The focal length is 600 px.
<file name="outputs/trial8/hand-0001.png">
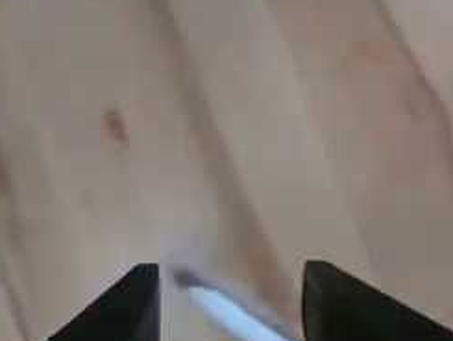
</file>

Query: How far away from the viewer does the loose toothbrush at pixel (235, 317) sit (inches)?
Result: 11.2 inches
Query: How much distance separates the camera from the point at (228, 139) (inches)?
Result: 11.8 inches
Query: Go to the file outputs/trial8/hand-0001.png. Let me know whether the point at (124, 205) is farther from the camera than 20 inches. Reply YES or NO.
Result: NO
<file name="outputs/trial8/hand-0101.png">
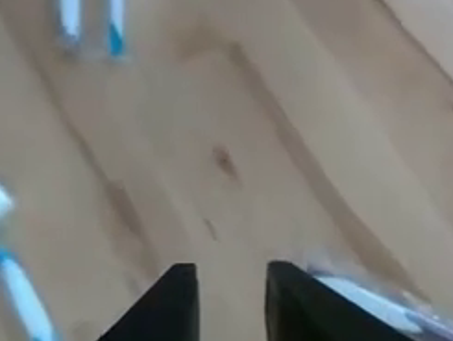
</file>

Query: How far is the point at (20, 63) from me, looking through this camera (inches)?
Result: 15.3 inches
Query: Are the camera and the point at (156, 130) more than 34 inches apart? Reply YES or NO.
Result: NO
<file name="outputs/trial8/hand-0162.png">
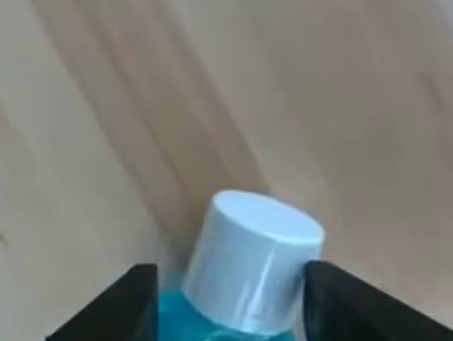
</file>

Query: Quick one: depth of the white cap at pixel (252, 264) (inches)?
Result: 4.3 inches
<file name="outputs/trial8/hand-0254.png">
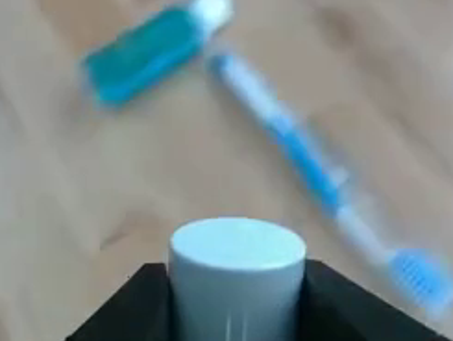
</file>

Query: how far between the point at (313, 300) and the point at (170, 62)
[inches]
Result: 10.4 inches
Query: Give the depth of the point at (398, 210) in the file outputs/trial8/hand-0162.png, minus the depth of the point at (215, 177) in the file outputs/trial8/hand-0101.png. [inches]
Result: -9.6 inches
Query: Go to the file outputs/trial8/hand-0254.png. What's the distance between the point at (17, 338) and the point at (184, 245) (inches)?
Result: 7.7 inches
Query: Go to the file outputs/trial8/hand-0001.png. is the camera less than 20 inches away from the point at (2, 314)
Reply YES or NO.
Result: YES
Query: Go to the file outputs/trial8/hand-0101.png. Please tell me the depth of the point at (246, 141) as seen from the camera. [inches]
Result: 14.6 inches
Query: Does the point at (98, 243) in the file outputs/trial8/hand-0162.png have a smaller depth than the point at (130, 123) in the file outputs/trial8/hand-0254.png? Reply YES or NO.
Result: YES
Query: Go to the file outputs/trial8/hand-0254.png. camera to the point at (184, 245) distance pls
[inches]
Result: 4.1 inches
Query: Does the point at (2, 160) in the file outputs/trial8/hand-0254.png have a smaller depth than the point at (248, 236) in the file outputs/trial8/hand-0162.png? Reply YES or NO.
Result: NO
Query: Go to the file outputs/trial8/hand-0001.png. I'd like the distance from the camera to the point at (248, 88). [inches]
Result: 11.8 inches
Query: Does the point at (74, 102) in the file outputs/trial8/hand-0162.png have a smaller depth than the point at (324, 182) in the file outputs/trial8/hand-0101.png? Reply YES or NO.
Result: YES
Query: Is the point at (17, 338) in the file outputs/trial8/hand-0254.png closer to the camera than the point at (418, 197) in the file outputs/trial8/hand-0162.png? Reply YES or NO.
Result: NO
